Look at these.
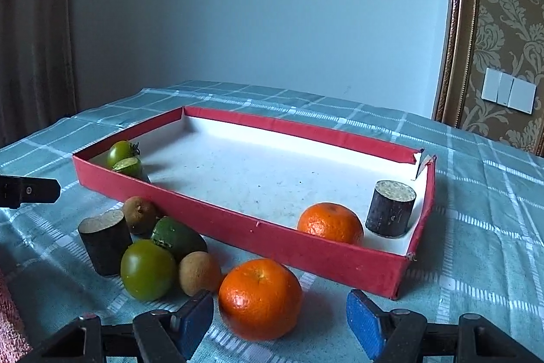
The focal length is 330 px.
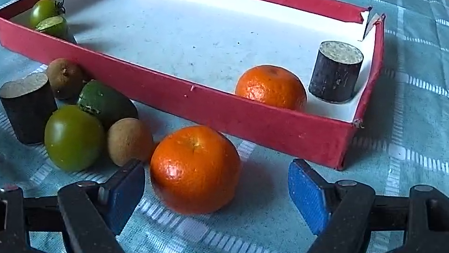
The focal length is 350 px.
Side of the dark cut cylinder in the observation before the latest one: left.
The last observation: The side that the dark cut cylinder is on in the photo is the left.
